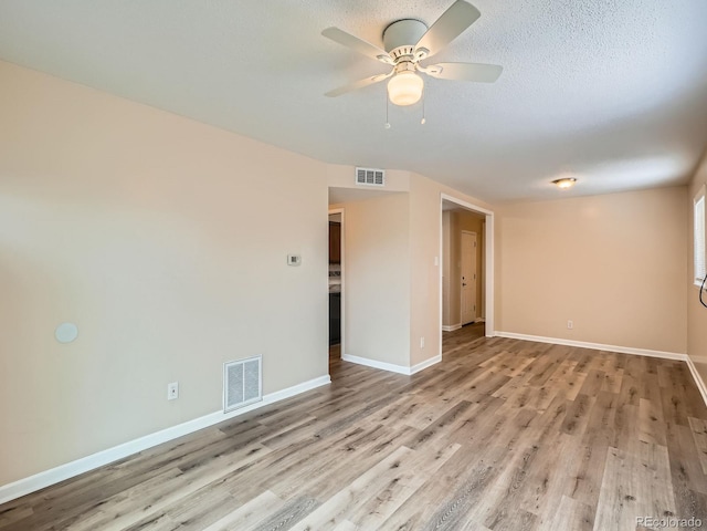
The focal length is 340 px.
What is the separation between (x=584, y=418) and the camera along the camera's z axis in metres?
2.93

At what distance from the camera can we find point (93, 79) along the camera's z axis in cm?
210

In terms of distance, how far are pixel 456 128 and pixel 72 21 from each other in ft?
8.01

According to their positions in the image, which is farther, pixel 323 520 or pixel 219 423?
pixel 219 423

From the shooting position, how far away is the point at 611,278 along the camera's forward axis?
5.23 meters

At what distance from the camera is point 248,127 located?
2814 mm

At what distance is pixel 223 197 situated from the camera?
289 centimetres

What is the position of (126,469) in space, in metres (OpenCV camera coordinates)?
(-1.46, 1.31, 2.20)

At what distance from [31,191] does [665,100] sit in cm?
402

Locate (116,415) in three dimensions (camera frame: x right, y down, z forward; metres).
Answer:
(-1.60, 1.01, 2.32)

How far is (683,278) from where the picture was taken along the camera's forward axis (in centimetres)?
471

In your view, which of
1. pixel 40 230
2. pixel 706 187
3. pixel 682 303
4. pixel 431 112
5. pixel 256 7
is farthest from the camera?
pixel 682 303

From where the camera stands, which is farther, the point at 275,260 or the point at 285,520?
the point at 275,260

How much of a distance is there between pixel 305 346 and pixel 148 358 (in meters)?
1.50

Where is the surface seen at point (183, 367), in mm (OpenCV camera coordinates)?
(-1318, 794, 2660)

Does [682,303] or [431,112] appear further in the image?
[682,303]

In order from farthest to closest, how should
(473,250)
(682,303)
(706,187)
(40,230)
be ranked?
(473,250) → (682,303) → (706,187) → (40,230)

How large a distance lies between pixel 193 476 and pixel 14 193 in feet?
6.47

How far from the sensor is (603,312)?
530 cm

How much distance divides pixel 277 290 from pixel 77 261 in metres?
1.56

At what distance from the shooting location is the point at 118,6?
148cm

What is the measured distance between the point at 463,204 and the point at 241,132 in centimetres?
355

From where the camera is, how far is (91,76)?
2.07 metres
